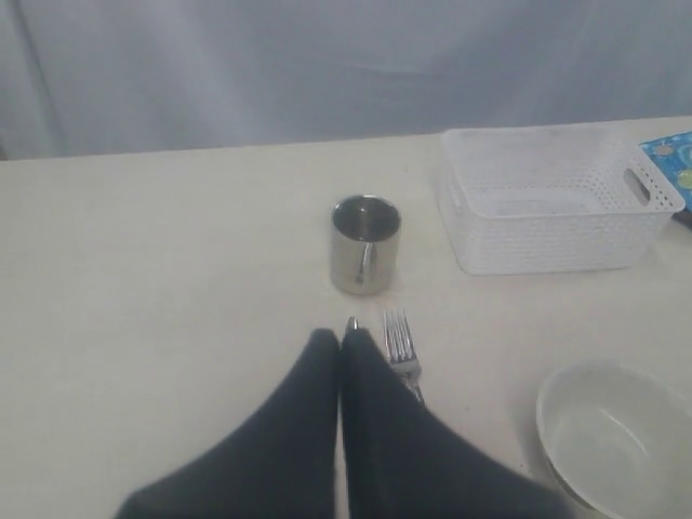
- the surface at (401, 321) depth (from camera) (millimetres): 512
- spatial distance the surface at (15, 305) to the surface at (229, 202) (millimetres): 237
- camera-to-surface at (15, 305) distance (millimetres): 507
